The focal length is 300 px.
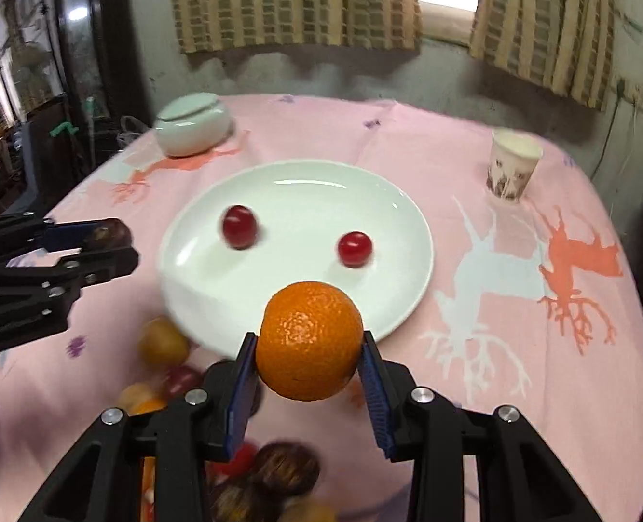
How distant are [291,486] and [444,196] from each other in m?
0.341

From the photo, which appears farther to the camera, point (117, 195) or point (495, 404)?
point (117, 195)

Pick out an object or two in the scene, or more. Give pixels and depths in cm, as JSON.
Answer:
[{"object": "orange", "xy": [308, 341], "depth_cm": 9.9}]

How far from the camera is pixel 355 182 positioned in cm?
33.4

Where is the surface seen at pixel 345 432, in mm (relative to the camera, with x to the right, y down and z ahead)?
(18, 120, 183)

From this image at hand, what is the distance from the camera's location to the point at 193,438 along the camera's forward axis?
5.9 cm

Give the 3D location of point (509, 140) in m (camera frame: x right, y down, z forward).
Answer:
(0.239, -0.154, 0.299)

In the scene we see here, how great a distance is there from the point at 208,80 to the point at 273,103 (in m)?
0.781

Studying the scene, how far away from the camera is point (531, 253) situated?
0.271 meters

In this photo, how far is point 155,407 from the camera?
15.2 cm

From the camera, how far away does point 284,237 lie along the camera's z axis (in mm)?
304

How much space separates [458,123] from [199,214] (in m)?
0.483

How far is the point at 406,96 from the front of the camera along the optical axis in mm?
879

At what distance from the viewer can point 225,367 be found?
0.306 ft

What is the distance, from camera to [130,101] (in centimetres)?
108.9

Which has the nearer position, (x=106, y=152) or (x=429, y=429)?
(x=429, y=429)

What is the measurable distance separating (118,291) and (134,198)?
0.176m

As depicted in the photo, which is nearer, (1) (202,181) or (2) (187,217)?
(2) (187,217)
